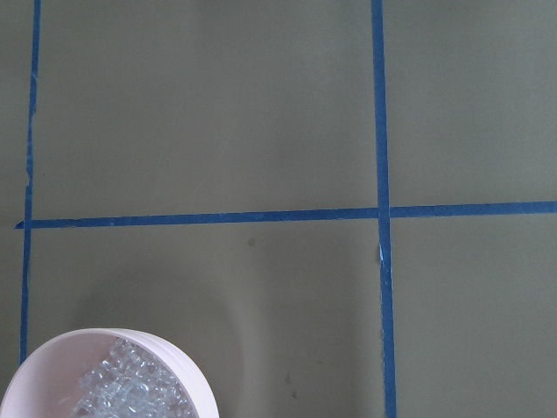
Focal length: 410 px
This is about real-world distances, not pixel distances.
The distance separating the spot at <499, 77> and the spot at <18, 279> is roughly 55.3 cm.
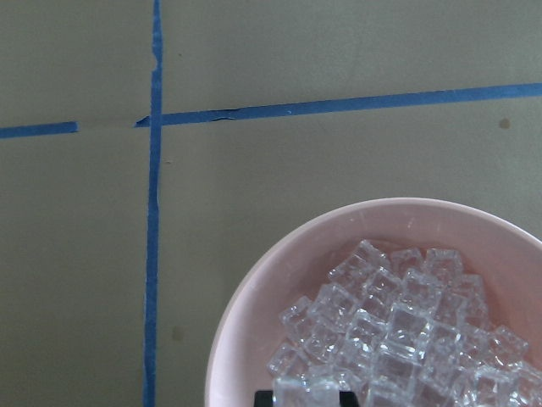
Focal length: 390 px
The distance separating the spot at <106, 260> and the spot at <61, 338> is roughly 7.1 cm.
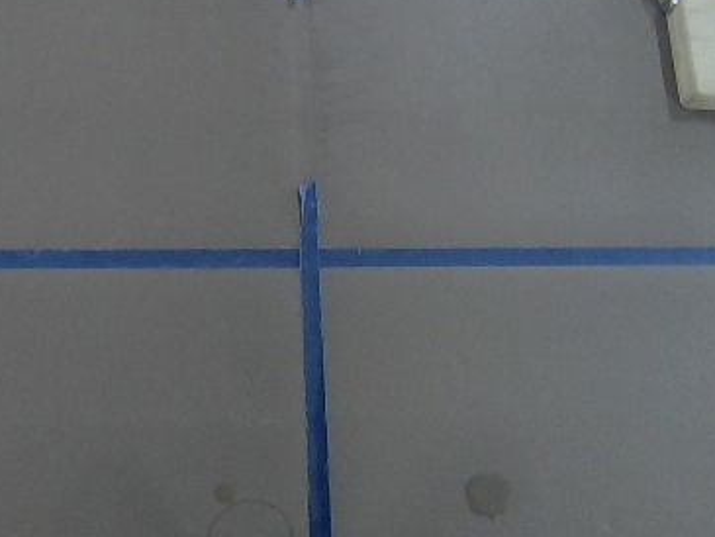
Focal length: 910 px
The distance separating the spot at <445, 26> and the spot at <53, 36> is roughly 21.2 cm.
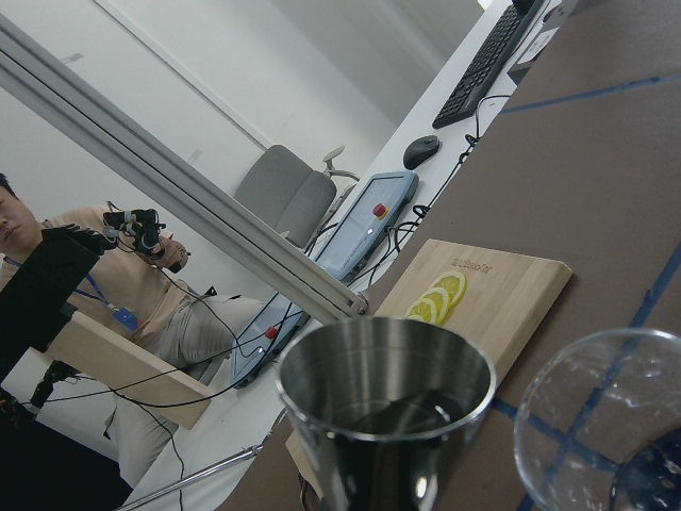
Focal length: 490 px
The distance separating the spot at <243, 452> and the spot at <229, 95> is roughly 202.5 cm.
